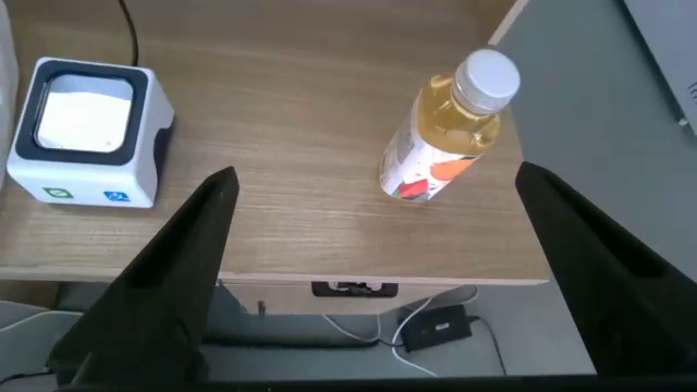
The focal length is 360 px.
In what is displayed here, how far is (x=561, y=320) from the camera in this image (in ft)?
3.876

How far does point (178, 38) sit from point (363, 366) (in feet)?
3.022

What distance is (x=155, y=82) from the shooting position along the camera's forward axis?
31.0 centimetres

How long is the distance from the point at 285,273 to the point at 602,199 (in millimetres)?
1532

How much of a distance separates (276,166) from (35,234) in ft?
0.712

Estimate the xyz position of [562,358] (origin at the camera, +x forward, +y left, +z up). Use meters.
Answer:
(1.128, -0.680, -0.516)

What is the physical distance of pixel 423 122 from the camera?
275mm

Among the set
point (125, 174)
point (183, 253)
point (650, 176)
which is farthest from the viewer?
point (650, 176)

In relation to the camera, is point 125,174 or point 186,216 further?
point 125,174

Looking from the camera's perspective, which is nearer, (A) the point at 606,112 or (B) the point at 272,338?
(B) the point at 272,338

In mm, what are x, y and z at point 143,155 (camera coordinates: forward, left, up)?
(296, 172, 35)

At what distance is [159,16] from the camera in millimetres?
430

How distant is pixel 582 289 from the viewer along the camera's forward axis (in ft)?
0.291

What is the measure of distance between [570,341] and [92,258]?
52.79 inches

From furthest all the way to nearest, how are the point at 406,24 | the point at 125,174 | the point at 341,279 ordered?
the point at 406,24
the point at 341,279
the point at 125,174

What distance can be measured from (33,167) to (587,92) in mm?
1996

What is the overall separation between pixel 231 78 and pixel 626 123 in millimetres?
1866

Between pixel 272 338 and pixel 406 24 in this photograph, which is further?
pixel 272 338

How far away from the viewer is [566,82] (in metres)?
1.651

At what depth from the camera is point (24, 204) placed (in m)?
0.313

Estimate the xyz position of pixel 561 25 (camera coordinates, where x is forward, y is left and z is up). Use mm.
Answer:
(1828, -1100, 887)

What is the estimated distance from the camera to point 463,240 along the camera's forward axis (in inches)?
14.82

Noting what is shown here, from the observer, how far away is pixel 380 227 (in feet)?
1.205
